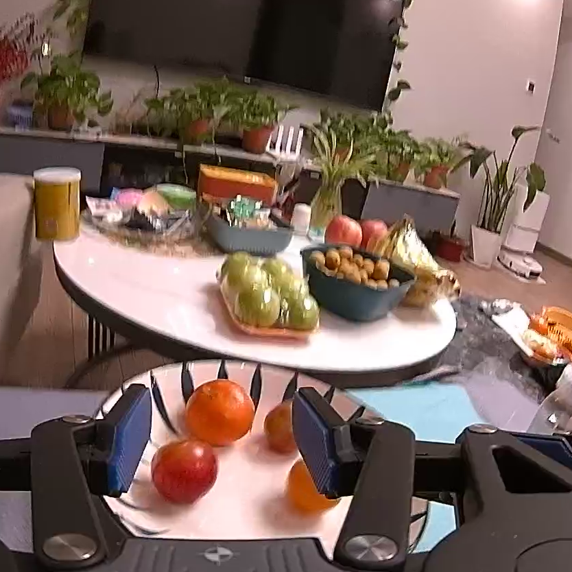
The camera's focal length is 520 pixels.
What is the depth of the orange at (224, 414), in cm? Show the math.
Actual size ~ 4.0 cm
Opposite edges: (189, 398), (251, 426)
Apparent size = sqrt((251 - 189)**2 + (426 - 398)**2) = 68 px
Depth = focal length * actual size / apparent size = 520 * 4.0 / 68 = 30.6 cm
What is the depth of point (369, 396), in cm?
39.2
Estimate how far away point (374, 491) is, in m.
0.076
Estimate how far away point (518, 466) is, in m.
0.079
